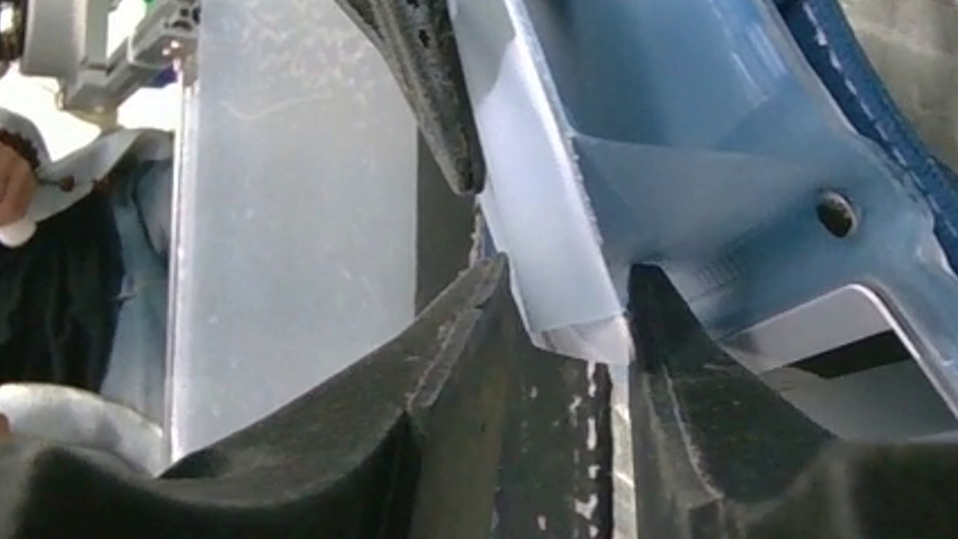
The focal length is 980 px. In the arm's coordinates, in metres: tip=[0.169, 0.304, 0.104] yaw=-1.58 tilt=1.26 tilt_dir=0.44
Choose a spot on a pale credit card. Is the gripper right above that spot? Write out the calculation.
Pale credit card: at (519, 156)
Going straight down, the gripper lands at: (941, 294)
Offset right in the image ≈ 0.019 m, ignoring height (the point only appears left of the landing spot because of the viewpoint)
Offset up in the image ≈ 0.015 m
Image right, in the arm's axes = (cos(yaw), sin(yaw)) = (cos(-1.58), sin(-1.58)) = (-0.009, -1.000)
Image up, in the arm's axes = (-sin(yaw), cos(yaw)) = (1.000, -0.009)
Move = offset right × image right + offset up × image up = 0.019 × (-0.009, -1.000) + 0.015 × (1.000, -0.009) = (0.015, -0.019) m
New position = tip + move = (0.169, 0.304) + (0.015, -0.019) = (0.184, 0.285) m
Length of the move = √(0.015² + (-0.019)²) = 0.024 m
Lined up (within 0.02 m)? 0.024 ≥ 0.02, so no
